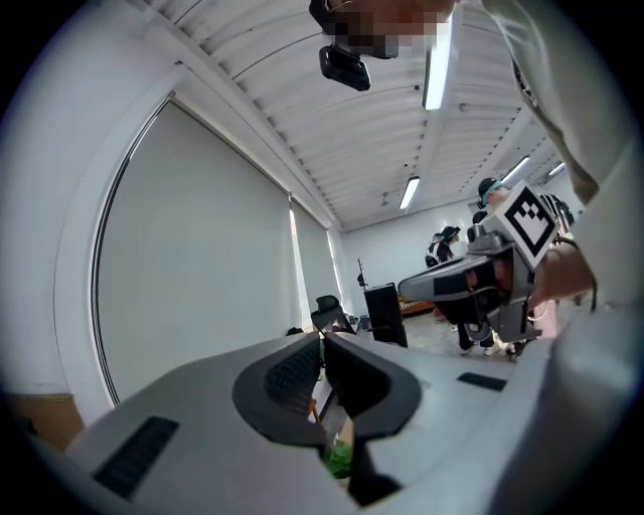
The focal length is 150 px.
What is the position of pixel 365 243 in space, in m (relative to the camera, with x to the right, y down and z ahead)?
(1.351, -0.467, 4.668)

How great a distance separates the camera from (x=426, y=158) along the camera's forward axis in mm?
2047

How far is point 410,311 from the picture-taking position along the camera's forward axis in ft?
11.793

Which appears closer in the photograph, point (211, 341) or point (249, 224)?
point (211, 341)

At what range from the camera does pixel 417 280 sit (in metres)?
0.176

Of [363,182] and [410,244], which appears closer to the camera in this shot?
[363,182]

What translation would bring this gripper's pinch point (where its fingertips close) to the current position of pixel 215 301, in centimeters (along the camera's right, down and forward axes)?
(-66.5, 20.9, 69.4)

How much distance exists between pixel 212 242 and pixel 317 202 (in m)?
2.259

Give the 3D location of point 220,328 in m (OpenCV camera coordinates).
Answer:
(-0.626, 0.429, 0.783)

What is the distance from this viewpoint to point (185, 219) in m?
0.700

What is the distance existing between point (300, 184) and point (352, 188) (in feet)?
4.367

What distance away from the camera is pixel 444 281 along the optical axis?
14.8cm

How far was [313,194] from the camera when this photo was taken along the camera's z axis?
2568mm

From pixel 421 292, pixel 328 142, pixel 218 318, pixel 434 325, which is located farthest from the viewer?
pixel 434 325

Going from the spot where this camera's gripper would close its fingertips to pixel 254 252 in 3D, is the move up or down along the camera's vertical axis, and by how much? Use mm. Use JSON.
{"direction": "up", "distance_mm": 103}

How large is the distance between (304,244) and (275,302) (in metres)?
1.184

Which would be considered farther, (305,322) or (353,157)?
(353,157)

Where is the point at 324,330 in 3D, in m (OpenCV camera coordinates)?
(0.017, 0.759, 1.516)

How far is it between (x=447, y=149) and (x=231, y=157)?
3423 millimetres

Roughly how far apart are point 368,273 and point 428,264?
74.66 inches

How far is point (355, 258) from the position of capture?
467.5 centimetres

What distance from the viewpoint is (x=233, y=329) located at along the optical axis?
2.869ft

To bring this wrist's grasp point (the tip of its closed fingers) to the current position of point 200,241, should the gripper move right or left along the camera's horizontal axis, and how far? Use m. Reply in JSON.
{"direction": "left", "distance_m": 0.759}

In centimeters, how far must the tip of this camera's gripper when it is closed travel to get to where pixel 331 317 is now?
170.9

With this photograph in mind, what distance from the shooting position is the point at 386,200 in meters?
3.053

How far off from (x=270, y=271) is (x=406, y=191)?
2907 mm

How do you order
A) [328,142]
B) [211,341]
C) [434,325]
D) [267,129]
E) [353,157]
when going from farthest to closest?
1. [434,325]
2. [353,157]
3. [328,142]
4. [267,129]
5. [211,341]
